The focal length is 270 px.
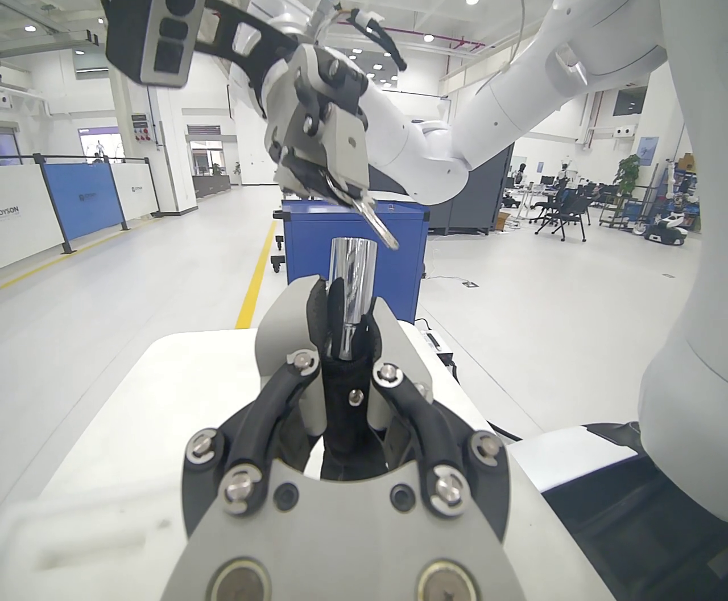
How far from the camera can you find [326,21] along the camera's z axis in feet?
0.627

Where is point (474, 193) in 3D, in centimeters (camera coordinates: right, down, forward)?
(199.2, -178.3, 424.9)

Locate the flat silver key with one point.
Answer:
[379,227]

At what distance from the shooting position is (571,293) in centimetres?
247.3

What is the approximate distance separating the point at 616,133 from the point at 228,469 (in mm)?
8504

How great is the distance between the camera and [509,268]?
3.060 metres

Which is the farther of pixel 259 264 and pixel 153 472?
pixel 259 264

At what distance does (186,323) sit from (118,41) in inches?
78.19

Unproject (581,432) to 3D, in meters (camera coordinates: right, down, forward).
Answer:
(0.621, 0.336, 0.686)

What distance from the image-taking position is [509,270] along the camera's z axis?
9.816ft

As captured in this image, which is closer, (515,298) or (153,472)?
(153,472)

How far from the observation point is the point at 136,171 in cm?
459.1

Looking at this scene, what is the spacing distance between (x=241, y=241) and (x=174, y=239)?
1.037m

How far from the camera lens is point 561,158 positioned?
6084mm

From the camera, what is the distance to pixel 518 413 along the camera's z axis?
4.043 ft

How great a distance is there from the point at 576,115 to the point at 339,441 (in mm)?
8926

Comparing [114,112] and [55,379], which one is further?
[114,112]

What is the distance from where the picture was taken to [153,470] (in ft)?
1.072

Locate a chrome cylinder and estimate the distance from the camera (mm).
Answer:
[352, 273], 114 mm
